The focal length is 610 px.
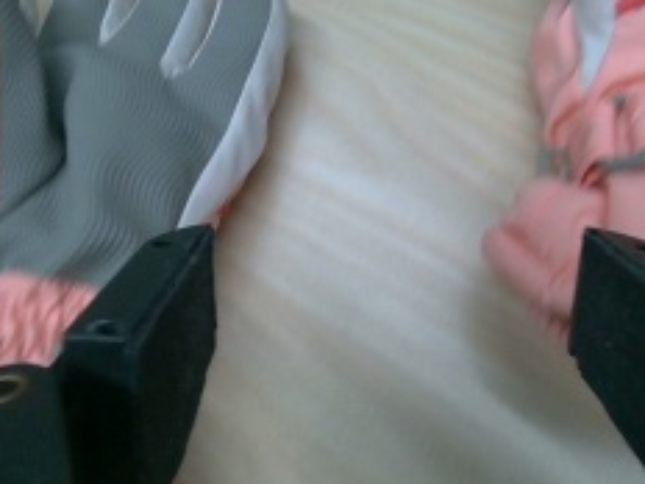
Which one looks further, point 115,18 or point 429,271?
point 115,18

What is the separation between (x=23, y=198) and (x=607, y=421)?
0.529ft

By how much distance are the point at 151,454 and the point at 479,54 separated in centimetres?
18.3

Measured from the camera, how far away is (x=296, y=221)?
18.8cm

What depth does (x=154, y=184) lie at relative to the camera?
16.3 cm

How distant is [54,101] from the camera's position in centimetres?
17.3

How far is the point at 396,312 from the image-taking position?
0.172 m

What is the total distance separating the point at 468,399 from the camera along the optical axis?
16.0 centimetres

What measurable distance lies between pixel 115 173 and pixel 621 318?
127mm

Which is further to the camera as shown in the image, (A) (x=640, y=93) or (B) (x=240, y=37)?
(B) (x=240, y=37)

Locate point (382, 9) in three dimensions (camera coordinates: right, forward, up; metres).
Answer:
(0.023, 0.223, 0.087)

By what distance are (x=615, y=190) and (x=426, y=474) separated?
8.3 cm

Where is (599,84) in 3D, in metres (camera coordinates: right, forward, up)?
(0.074, 0.158, 0.042)

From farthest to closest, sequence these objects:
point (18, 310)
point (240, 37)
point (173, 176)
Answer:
point (240, 37) → point (173, 176) → point (18, 310)

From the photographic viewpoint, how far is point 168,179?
164mm

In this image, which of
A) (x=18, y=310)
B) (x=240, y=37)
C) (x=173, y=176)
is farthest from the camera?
(x=240, y=37)

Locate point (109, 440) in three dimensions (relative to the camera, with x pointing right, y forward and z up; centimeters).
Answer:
(-2.4, 6.8, -2.2)

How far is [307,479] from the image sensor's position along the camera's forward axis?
15.6 centimetres

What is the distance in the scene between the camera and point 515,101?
0.200 meters

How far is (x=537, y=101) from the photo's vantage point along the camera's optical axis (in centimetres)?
19.9

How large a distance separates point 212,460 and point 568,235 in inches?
4.15

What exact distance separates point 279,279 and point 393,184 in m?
0.047

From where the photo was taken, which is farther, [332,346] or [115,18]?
[115,18]
